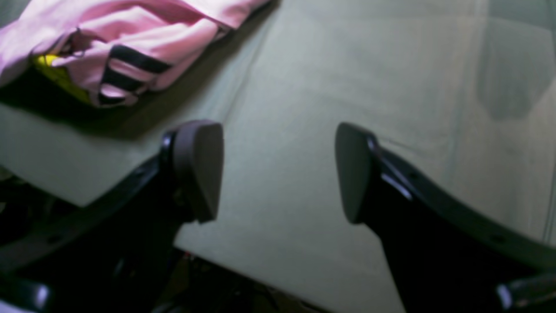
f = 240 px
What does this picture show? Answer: A black two-fingered gripper is open above a grey-green tabletop, with a crumpled pink cloth with black stripes and a bit of yellow at the upper left.
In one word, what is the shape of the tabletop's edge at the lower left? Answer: Straight
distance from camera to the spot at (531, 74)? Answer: ~28.4cm.
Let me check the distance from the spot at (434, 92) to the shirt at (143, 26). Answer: ~32.9cm.
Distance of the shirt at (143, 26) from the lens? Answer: ~24.7cm.
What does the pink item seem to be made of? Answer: Soft fabric
